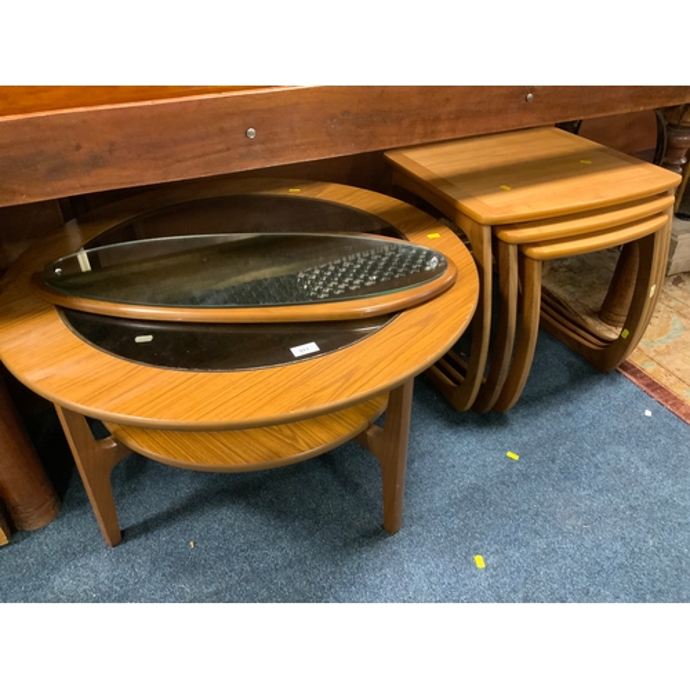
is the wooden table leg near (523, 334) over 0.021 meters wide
Yes
